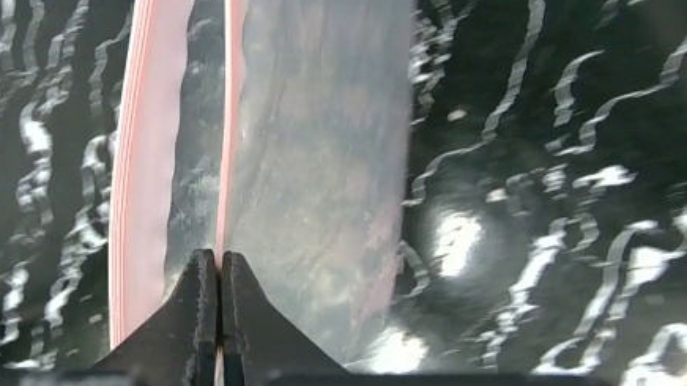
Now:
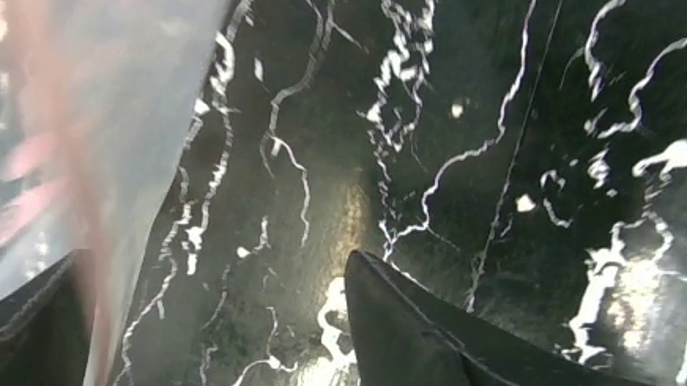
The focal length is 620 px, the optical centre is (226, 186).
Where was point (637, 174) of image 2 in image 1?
[581, 185]
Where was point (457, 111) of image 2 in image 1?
[458, 114]
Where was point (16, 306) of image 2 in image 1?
on the gripper
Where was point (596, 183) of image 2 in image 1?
[551, 187]
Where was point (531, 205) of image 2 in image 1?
[502, 197]
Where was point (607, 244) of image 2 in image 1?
[551, 233]
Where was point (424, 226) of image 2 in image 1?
[417, 201]
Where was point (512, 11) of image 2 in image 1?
[514, 44]
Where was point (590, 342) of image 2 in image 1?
[526, 301]
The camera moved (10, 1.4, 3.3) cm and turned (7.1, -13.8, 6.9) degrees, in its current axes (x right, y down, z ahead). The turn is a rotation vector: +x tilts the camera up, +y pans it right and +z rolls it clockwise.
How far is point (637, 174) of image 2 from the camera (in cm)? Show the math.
In image 1: (581, 185)
Lens distortion: small
With the camera's turn undone = (581, 185) rotated by (-7.1, 13.8, -6.9) degrees = (819, 208)
Shift in x = 819 - 637 = 182 px
Pixels from centre = 819 - 226 = 593 px
Depth = (focal length * move right - pixels from centre * move ahead) / shift = (620 * 10 - 593 * 3.3) / 182 = (6200 - 1956.9) / 182 = 4243.1 / 182 = 23.3 cm
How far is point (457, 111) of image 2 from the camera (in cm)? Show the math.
In image 1: (458, 114)
Lens distortion: small
With the camera's turn undone = (458, 114) rotated by (-7.1, 13.8, -6.9) degrees = (638, 147)
Shift in x = 638 - 457 = 181 px
Pixels from centre = 638 - 226 = 412 px
Depth = (focal length * move right - pixels from centre * move ahead) / shift = (620 * 10 - 412 * 3.3) / 181 = (6200 - 1359.6) / 181 = 4840.4 / 181 = 26.7 cm
